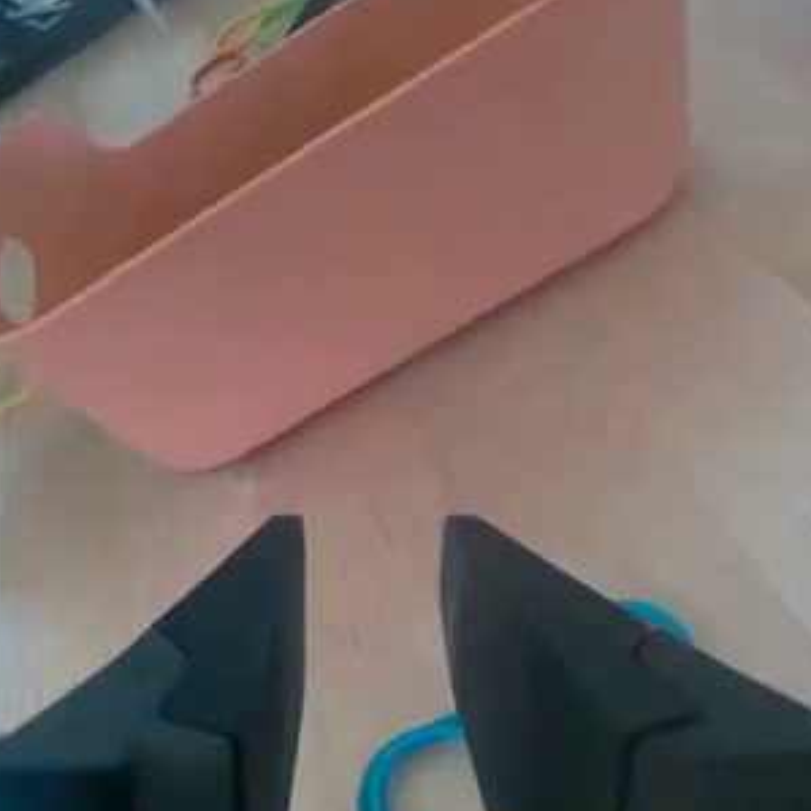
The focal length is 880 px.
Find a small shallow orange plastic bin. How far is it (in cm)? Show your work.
Pixel: (446, 142)
Endpoints: (2, 351), (684, 22)
Apparent size = sqrt((684 - 2)^2 + (351 - 22)^2) = 757 px
Physical size ≈ 17.3 cm
Depth = focal length * physical size / apparent size = 880 * 17.3 / 757 = 20.1 cm
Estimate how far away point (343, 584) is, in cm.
21.7
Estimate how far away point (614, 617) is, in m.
0.075
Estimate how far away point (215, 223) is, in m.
0.194
